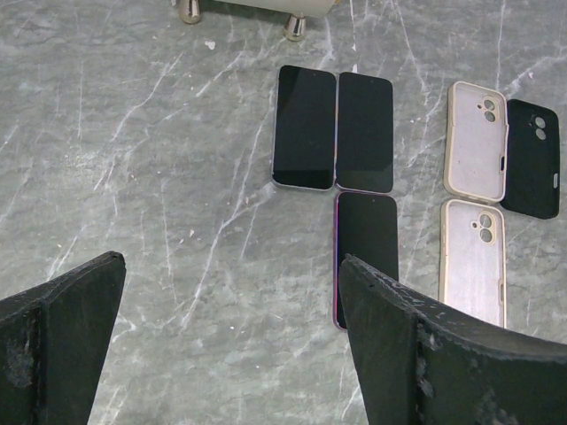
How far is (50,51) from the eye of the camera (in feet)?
1.26

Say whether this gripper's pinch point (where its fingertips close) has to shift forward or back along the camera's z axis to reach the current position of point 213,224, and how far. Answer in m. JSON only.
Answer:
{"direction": "forward", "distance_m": 0.241}

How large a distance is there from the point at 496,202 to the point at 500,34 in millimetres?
254

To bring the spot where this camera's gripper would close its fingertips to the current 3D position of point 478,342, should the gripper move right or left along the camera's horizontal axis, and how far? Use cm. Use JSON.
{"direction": "right", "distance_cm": 5.4}

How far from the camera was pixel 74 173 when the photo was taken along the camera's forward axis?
14.28 inches

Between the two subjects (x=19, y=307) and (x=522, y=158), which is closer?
(x=19, y=307)

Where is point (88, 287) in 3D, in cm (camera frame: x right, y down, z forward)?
(-5.9, 2.3, 11.0)

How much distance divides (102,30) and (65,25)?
3.9cm

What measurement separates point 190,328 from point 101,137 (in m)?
0.21

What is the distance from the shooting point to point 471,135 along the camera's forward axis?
1.634ft

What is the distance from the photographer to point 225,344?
365 mm

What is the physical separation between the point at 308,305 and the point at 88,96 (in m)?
0.32

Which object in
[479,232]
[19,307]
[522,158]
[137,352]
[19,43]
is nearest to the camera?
[19,307]

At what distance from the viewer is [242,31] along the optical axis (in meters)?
0.45

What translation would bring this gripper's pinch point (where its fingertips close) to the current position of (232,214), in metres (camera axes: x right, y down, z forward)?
(-0.033, -0.016, 0.249)

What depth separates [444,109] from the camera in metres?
0.50

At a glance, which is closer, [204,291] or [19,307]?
[19,307]

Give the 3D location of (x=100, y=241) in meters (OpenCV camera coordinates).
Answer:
(-0.178, 0.028, 0.355)

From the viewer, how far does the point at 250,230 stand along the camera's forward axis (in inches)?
15.65

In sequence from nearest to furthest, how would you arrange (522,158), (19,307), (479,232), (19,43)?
1. (19,307)
2. (19,43)
3. (479,232)
4. (522,158)

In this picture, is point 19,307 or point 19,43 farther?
point 19,43

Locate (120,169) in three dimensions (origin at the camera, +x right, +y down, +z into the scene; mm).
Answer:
(-166, -44, 376)

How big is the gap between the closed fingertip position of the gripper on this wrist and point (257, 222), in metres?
0.25

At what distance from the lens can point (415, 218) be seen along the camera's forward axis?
0.45 metres

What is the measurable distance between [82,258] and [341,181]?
0.28 meters

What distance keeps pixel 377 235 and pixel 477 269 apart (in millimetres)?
128

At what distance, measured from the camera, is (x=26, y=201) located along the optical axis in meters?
0.34
